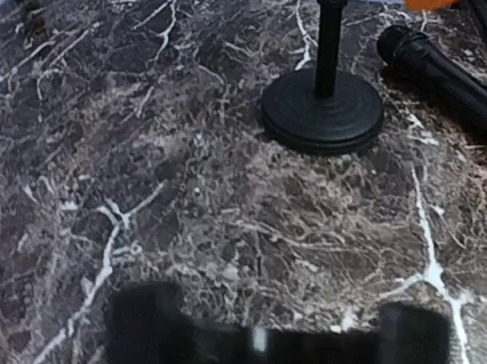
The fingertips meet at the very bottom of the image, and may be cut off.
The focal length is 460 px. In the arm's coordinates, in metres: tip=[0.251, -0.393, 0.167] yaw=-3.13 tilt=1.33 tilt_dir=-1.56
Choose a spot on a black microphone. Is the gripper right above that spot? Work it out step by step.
Black microphone: at (483, 116)
Where the gripper would land: below the image
Offset right in the image ≈ 0.178 m
Offset up in the image ≈ 0.251 m
Image right, in the arm's axes = (cos(yaw), sin(yaw)) = (cos(-3.13), sin(-3.13)) = (-1.000, -0.012)
Image up, in the arm's axes = (-sin(yaw), cos(yaw)) = (0.012, -1.000)
Move = offset right * image right + offset up * image up = 0.178 * (-1.000, -0.012) + 0.251 * (0.012, -1.000) = (-0.175, -0.253) m
Goal = tip + move = (0.251, -0.393) + (-0.175, -0.253) = (0.076, -0.646) m
Distance to move = sqrt((-0.175)^2 + (-0.253)^2) = 0.308 m
Lined up (within 0.02 m)? 0.308 >= 0.02, so no
